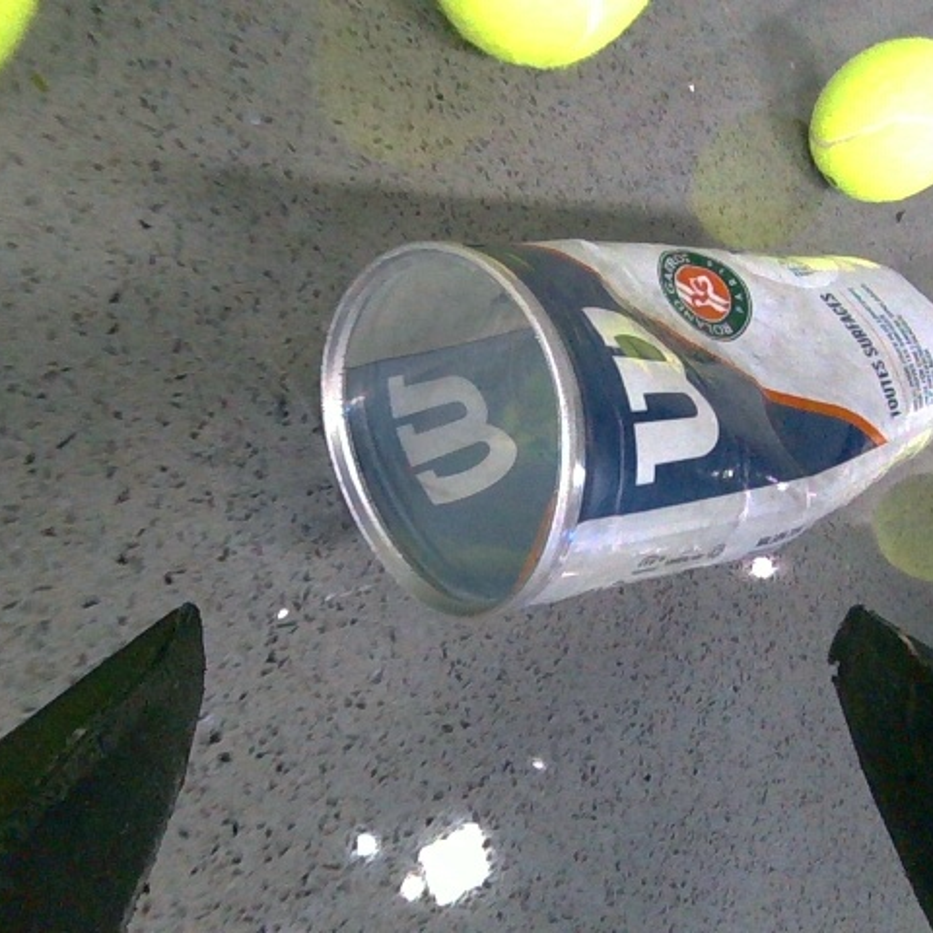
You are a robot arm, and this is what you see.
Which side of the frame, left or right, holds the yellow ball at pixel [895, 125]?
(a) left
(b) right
(b)
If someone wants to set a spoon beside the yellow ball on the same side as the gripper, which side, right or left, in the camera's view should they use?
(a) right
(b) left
(b)
